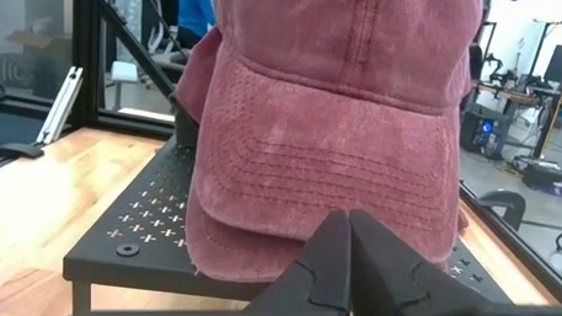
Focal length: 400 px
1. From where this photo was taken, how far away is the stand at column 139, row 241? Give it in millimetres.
195
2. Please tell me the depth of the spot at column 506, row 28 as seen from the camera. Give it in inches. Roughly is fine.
195
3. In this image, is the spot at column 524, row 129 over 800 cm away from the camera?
no
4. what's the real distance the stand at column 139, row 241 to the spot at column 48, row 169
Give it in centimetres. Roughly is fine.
45
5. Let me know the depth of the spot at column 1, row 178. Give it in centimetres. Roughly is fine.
52
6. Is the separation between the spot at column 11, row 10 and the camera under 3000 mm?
yes
